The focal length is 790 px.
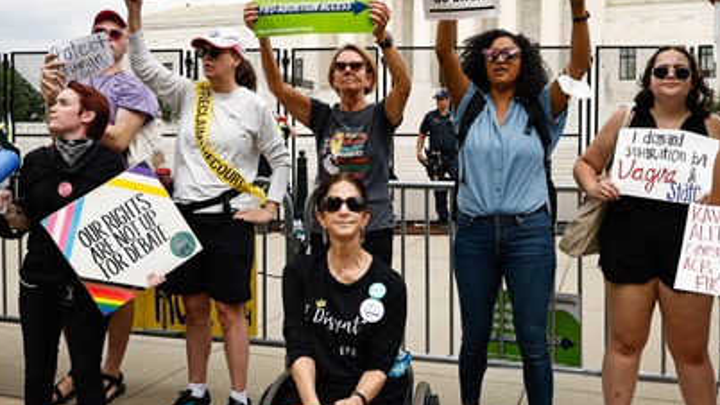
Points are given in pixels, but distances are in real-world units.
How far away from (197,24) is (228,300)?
5632 cm

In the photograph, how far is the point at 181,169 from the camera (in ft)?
14.6

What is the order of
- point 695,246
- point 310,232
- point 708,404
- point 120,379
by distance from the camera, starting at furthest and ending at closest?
1. point 120,379
2. point 310,232
3. point 708,404
4. point 695,246

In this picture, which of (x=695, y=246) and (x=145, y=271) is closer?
(x=695, y=246)

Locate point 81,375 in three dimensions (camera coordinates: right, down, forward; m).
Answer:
(-1.41, 0.87, 3.93)

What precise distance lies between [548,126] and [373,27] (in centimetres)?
106

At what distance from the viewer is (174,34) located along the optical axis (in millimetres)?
54998

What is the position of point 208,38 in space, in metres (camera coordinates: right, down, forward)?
(-0.84, -0.90, 4.39)

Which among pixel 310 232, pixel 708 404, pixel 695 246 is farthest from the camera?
pixel 310 232

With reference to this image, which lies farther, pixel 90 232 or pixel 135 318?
pixel 135 318

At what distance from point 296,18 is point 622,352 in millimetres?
2486

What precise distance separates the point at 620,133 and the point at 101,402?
2870 millimetres

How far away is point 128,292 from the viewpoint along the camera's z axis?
374 centimetres

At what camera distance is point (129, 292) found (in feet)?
12.3

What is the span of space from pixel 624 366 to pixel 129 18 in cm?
329

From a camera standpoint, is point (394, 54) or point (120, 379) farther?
point (120, 379)

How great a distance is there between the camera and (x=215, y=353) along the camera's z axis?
6.16m

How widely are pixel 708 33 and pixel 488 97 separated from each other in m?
52.3

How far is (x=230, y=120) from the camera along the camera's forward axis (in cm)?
438

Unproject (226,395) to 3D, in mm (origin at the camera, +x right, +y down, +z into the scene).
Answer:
(-877, 1268, 5104)

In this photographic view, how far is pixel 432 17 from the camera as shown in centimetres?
413

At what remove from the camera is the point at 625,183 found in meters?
3.64

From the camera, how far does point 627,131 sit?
3677 millimetres
